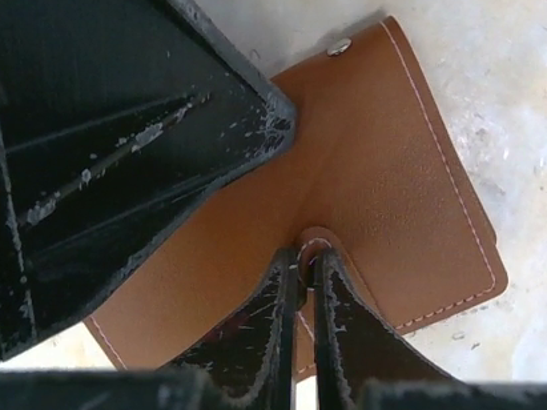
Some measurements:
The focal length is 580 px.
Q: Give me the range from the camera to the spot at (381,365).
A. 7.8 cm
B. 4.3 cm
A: A.
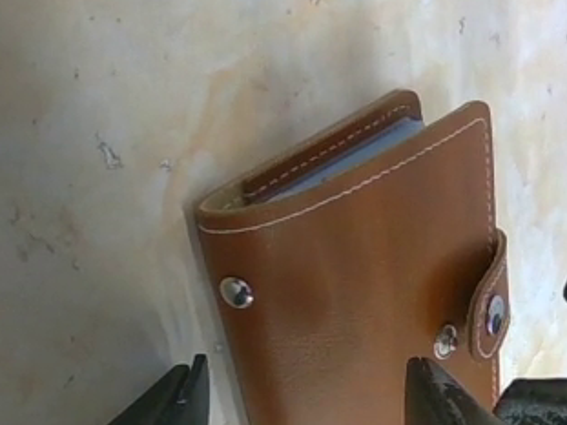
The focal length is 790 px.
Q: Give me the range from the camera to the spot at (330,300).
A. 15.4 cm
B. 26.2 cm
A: A.
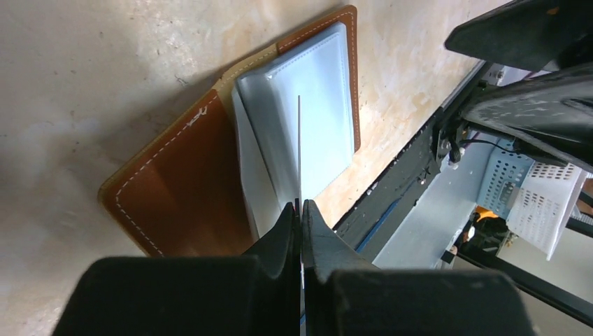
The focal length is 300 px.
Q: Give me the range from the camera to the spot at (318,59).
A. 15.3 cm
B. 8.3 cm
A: A.
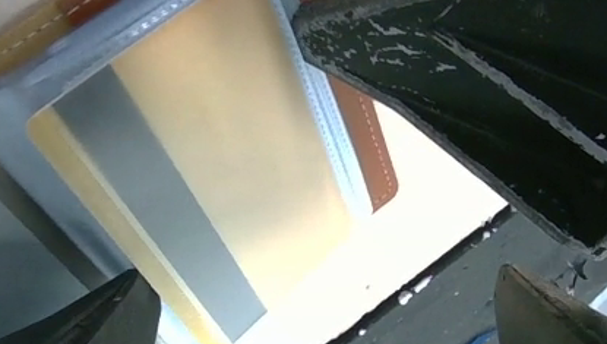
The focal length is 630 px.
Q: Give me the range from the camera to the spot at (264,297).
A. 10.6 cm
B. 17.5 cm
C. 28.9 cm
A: B.
